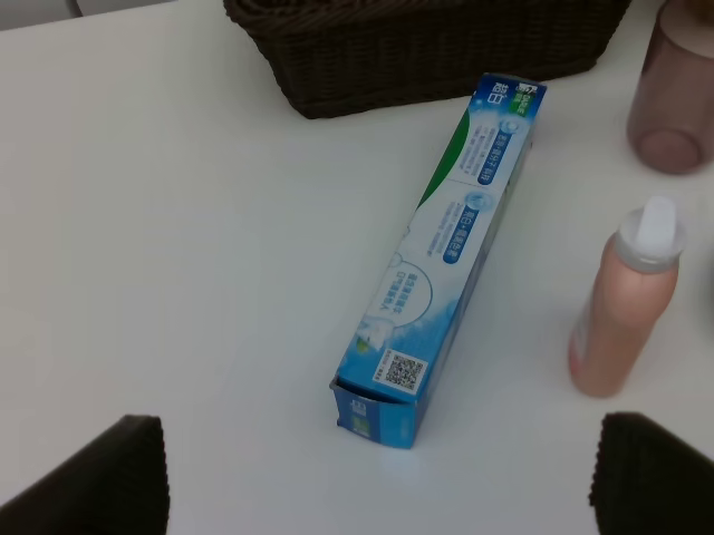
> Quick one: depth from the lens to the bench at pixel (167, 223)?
It's 448 mm away.
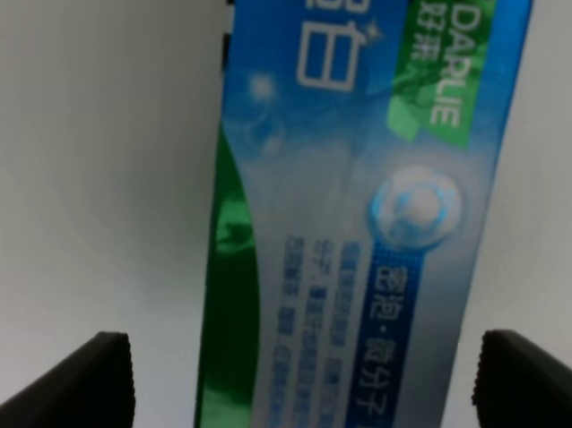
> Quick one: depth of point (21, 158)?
It's 136 mm away.
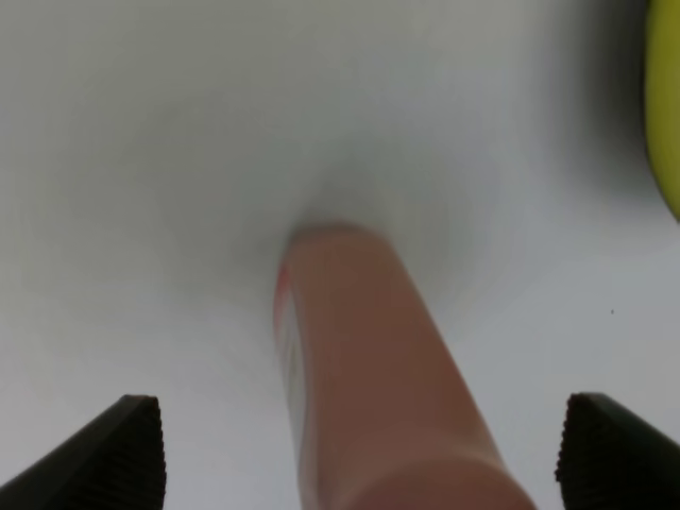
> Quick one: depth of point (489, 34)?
It's 141 mm away.
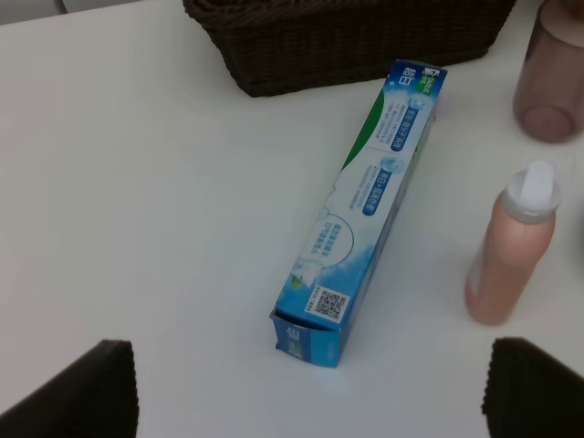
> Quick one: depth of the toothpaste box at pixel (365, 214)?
It's 349 mm away.
